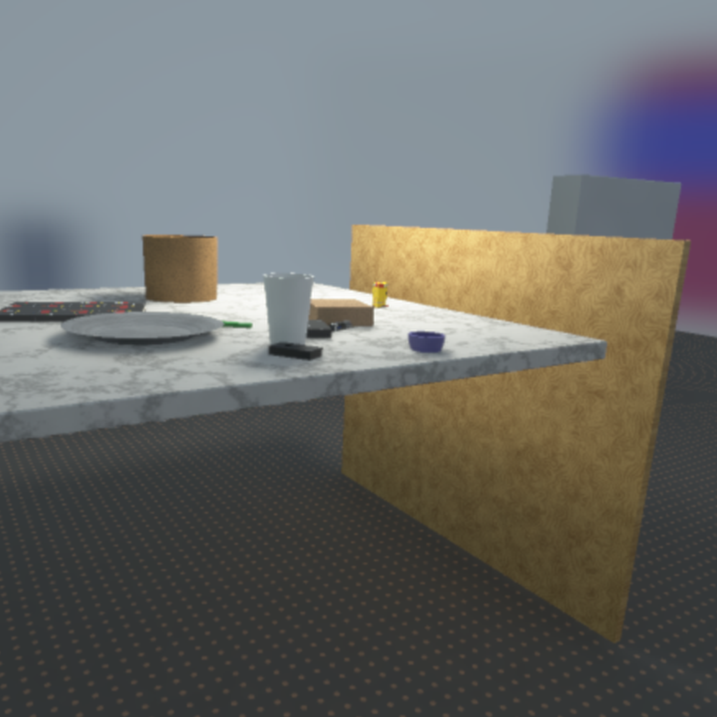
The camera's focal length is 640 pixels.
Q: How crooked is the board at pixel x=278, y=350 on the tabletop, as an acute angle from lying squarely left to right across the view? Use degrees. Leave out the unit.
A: 24
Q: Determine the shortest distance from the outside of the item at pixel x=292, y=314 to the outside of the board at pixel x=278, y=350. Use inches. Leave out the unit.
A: 0.8
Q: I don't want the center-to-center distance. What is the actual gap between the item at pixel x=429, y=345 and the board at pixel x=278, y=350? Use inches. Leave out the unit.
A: 5.4
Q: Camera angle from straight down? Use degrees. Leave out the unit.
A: 78
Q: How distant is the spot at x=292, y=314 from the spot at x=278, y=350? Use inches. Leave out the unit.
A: 2.8
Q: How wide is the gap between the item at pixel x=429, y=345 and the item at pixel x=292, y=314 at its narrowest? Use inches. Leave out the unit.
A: 5.7
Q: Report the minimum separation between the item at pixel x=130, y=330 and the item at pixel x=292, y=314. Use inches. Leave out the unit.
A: 2.9
